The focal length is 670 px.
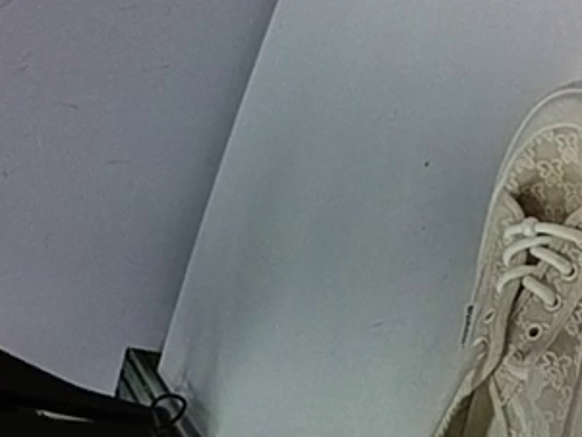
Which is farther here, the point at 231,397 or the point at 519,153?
the point at 231,397

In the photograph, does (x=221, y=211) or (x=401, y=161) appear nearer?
(x=401, y=161)

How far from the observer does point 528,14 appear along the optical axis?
40.5 cm

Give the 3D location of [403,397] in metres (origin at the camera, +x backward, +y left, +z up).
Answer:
(-0.431, -0.074, -0.120)

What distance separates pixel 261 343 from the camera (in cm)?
60.2

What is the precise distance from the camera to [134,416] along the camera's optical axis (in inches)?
10.72

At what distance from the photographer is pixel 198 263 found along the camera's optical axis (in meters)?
0.753

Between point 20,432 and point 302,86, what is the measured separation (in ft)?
1.537

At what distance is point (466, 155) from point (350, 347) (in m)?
0.167

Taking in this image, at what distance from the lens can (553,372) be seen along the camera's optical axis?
0.270 meters

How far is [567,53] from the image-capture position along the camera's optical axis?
0.372 meters

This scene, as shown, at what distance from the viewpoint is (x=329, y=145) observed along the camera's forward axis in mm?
575

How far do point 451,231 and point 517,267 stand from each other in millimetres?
126

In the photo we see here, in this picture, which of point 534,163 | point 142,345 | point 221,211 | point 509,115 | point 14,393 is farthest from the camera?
point 142,345

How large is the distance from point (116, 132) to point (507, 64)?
45.5cm

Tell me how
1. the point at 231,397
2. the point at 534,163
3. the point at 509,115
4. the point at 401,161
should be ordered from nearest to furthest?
the point at 534,163, the point at 509,115, the point at 401,161, the point at 231,397

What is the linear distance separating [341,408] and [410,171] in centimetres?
18.3

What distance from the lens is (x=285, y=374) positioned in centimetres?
55.6

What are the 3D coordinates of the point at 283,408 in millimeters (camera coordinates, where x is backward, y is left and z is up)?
(-548, 8, -160)

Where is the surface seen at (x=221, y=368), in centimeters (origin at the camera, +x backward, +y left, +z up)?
(-65.7, 7.1, -15.0)

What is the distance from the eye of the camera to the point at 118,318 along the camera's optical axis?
0.779 metres

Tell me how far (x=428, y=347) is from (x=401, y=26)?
0.262m

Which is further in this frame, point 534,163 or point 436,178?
point 436,178
